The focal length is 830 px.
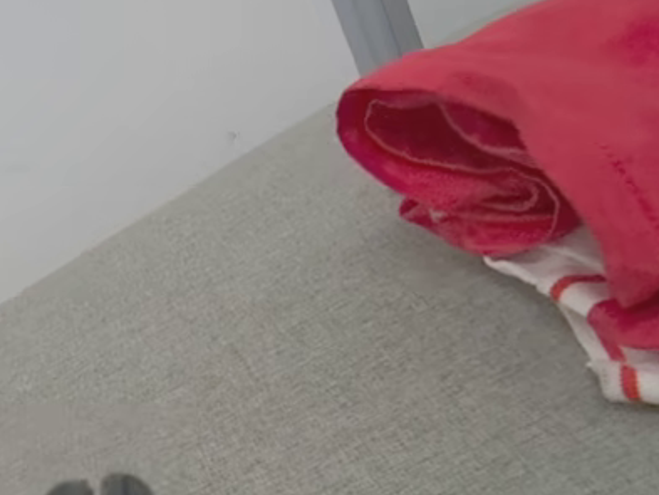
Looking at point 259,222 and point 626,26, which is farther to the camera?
point 259,222

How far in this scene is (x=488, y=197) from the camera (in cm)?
27.0

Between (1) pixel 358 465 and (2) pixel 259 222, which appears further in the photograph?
(2) pixel 259 222

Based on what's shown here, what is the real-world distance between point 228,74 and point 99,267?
26.6 centimetres

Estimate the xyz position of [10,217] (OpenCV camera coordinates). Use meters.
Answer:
(-0.235, -0.027, 0.604)

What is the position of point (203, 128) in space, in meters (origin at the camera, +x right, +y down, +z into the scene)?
(-0.093, -0.090, 0.642)

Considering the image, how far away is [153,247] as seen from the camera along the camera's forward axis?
40.1 cm

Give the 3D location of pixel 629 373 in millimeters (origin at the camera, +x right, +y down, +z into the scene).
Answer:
(70, 31, 227)

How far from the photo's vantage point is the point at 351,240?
13.25 inches

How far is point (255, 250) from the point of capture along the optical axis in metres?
0.359

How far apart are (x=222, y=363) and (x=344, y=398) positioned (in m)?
0.055

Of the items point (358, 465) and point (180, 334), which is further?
point (180, 334)

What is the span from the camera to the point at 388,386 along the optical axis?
26.0 cm

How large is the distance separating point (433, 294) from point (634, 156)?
80 mm

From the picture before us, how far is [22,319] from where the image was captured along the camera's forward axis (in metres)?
0.394

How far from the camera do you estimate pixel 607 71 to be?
0.259 m

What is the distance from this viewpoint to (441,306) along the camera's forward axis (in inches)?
11.16

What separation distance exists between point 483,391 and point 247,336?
3.62 inches

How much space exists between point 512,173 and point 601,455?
3.24 inches

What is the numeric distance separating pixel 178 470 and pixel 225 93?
0.424 metres

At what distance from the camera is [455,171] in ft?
0.885
